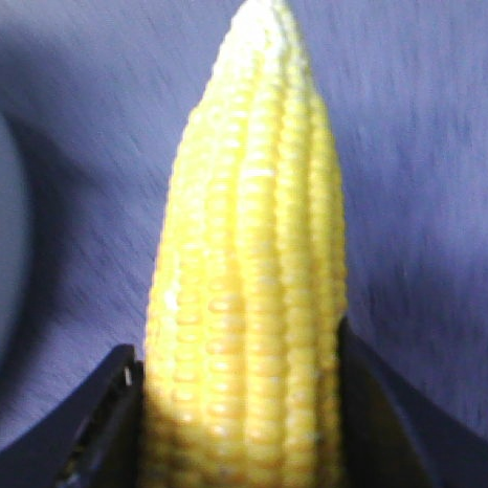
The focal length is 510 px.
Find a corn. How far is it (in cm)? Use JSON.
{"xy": [242, 426], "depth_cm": 8.4}
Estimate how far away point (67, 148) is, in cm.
27.7
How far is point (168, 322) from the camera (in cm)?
9.6
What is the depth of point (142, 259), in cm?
24.3
